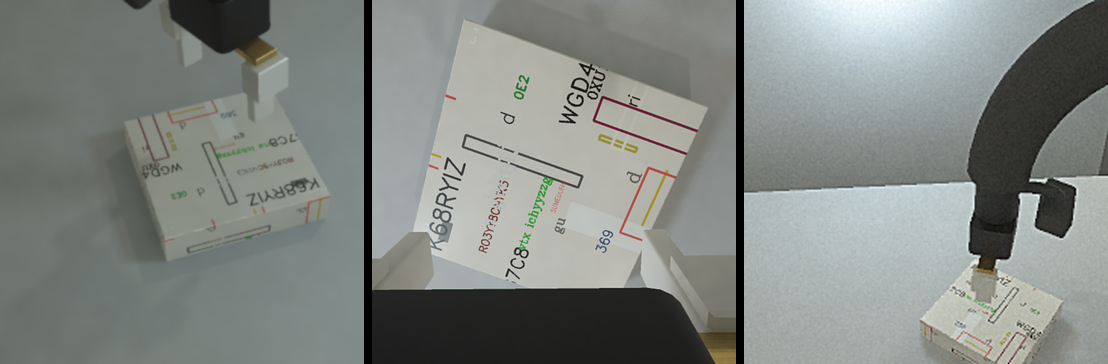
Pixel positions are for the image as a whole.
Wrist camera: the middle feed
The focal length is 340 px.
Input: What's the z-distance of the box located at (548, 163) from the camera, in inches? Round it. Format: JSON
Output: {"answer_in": 8}
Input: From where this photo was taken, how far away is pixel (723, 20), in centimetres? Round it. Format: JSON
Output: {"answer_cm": 21}
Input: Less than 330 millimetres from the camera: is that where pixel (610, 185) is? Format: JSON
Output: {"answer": true}
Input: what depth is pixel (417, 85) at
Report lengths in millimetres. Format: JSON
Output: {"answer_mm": 232}
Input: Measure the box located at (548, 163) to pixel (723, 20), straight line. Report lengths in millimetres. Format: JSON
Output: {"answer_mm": 137}
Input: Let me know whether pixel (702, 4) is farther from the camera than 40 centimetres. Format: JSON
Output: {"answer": false}
